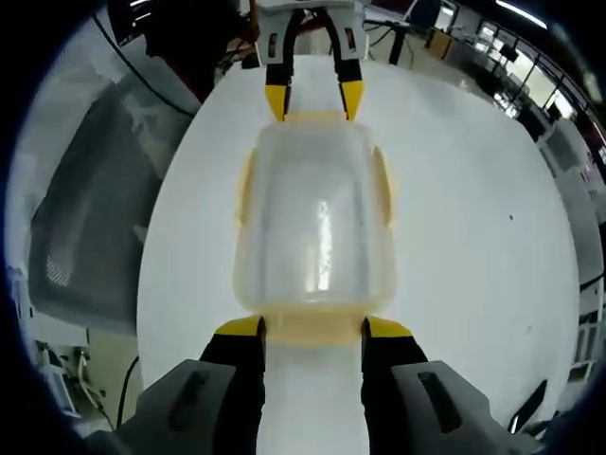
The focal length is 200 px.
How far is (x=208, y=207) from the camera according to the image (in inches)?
8.80

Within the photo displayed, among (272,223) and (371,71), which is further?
(371,71)

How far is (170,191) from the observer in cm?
23.4

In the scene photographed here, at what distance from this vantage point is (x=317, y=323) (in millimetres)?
123

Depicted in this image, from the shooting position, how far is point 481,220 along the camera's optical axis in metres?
0.222

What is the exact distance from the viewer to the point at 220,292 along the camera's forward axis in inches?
7.40

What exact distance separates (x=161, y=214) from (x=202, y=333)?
16.8 centimetres

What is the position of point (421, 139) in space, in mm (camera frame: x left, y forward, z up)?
(-184, 273, 152)

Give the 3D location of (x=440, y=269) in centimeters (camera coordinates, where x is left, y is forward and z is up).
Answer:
(-15.1, 19.7, -4.5)

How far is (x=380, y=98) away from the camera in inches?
12.37

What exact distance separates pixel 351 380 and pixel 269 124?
13.58 inches

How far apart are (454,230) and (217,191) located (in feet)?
1.019

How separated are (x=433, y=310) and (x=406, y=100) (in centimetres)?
39.5

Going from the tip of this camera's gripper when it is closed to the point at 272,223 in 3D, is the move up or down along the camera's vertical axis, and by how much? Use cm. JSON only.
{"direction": "up", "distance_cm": 6.4}

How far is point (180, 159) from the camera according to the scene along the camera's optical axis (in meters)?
0.255

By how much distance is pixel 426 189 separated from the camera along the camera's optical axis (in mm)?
236

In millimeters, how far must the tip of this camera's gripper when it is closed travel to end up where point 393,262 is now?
106

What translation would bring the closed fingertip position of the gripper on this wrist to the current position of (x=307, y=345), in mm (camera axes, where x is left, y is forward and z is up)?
(16, 43, -55)

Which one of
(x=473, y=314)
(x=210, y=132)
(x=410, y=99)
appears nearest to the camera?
(x=473, y=314)

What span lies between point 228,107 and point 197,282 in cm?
31.0

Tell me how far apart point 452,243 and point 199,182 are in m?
0.342

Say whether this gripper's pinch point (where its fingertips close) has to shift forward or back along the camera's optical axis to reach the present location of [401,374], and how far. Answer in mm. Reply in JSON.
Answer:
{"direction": "back", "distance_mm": 74}

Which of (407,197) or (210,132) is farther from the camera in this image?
(210,132)

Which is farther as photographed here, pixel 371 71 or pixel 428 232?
pixel 371 71

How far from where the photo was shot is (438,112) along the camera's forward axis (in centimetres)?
31.5

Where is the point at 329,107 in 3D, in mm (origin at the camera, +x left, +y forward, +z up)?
(-31, 293, 210)

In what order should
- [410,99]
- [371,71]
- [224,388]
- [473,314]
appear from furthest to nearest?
[371,71]
[410,99]
[473,314]
[224,388]
